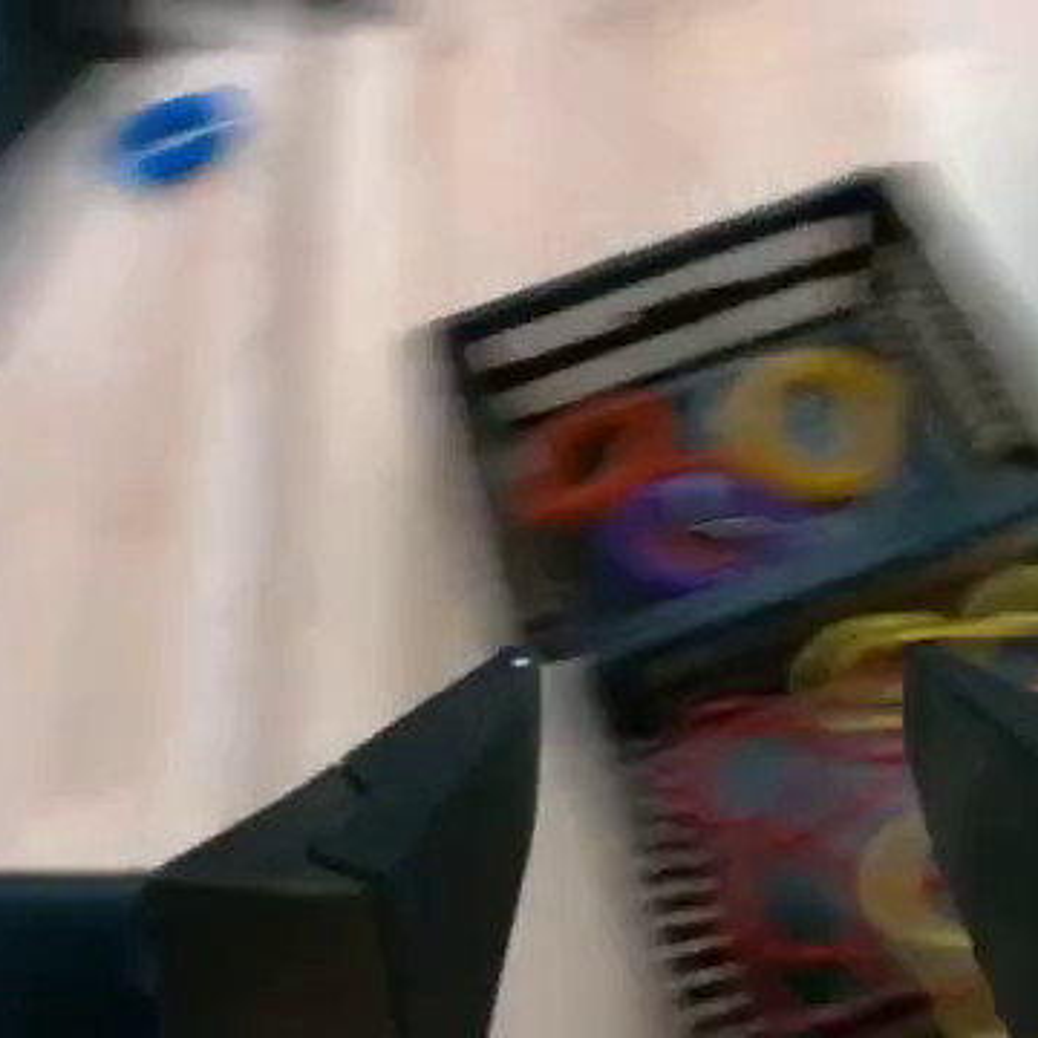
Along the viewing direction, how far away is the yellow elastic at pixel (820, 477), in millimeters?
roughly 286 millimeters
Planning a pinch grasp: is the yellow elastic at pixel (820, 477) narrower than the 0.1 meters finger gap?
yep
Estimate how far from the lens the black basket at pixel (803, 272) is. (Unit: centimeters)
roughly 29.6 centimeters
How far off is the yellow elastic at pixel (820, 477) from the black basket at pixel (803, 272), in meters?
roughly 0.066 meters
